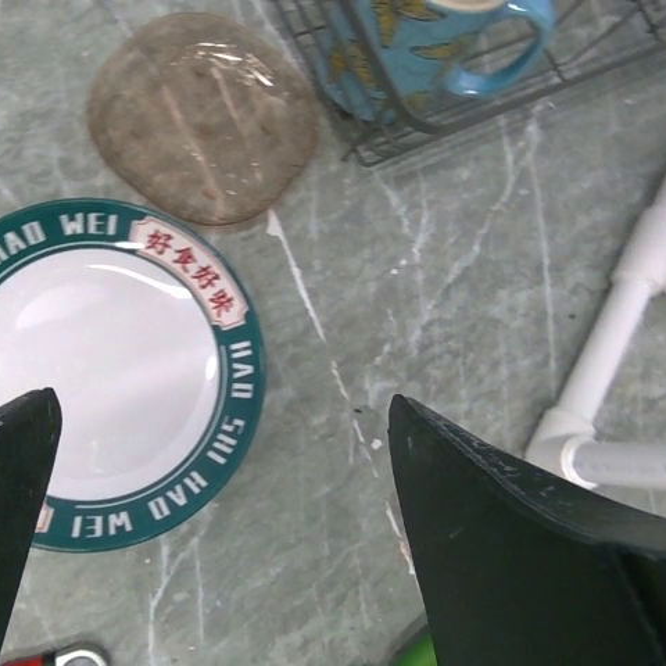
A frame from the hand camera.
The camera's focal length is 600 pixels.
from the fingertips, is the green-rimmed plate near x=83, y=371 under 38cm away
Answer:
Yep.
The mug near x=410, y=49 — depth, in cm? Tell me briefly.
Answer:
The camera is 33.3cm from the mug near x=410, y=49.
Please say if the mug near x=410, y=49 is on the left or right of the tool. Tell me briefly.
Answer:
From what I can see, right.
